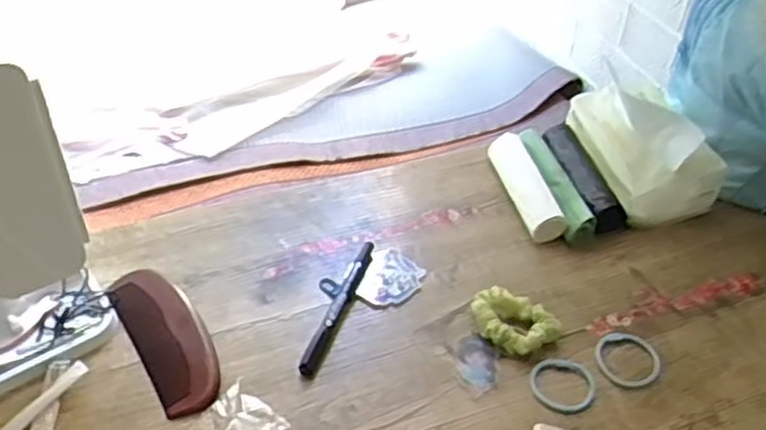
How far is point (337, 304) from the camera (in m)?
0.61
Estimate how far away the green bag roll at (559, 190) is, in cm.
73.2
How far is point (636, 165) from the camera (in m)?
0.69
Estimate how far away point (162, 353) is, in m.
0.58
